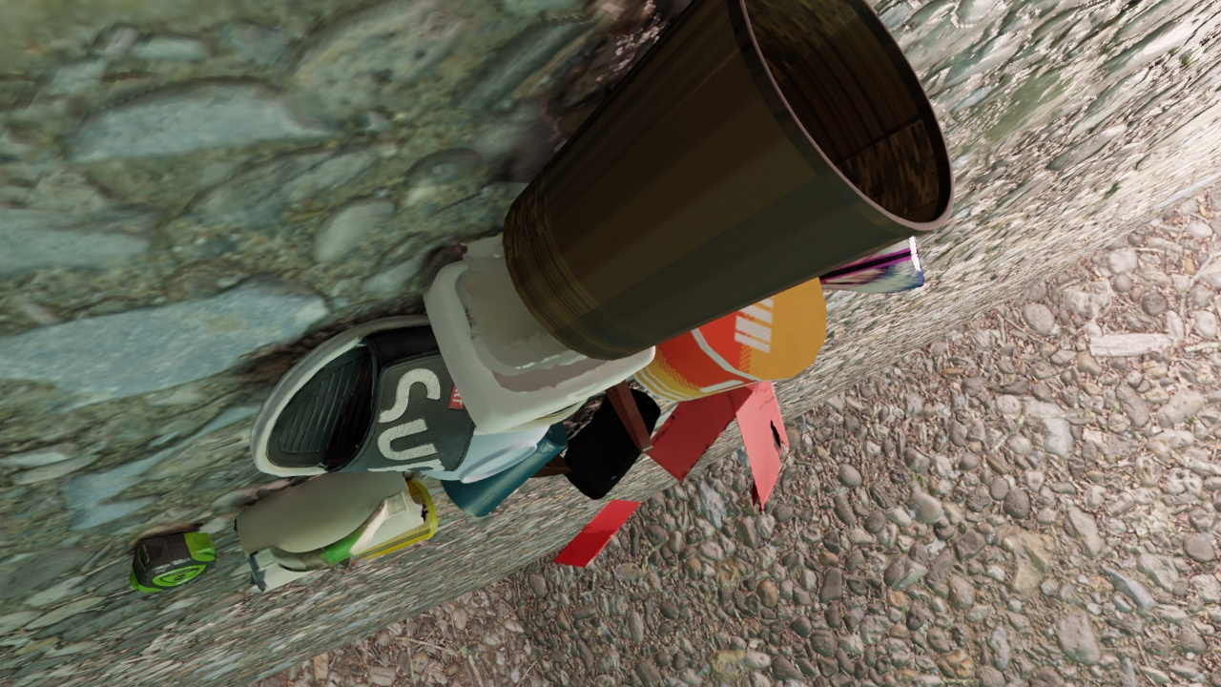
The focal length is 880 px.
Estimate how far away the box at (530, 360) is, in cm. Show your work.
Edges: (473, 240), (569, 407)
Physical size ≈ 10.4 cm
Size in pixels = √((569 − 473)² + (407 − 240)²) = 193 px
Distance = focal length × physical size ÷ size in pixels = 880 × 10.4 ÷ 193 = 47.4 cm
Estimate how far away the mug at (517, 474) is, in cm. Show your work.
Edges: (448, 496), (567, 436)
Physical size ≈ 13.7 cm
Size in pixels = √((567 − 448)² + (496 − 436)²) = 133 px
Distance = focal length × physical size ÷ size in pixels = 880 × 13.7 ÷ 133 = 90.6 cm
